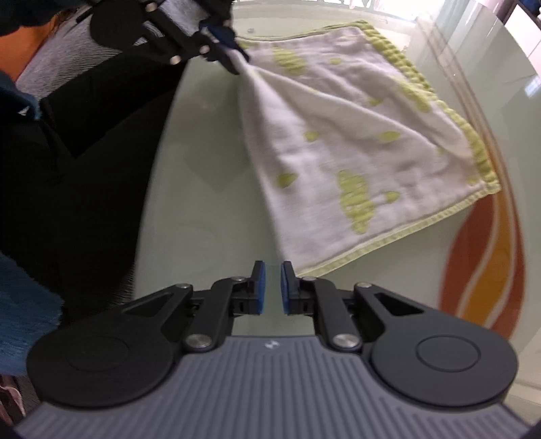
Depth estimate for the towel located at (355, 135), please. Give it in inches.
Roughly 6.9 in from the viewpoint.
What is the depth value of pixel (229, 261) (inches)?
Roughly 7.6 in.
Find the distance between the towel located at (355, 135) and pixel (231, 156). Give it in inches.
I'd say 4.2 in.
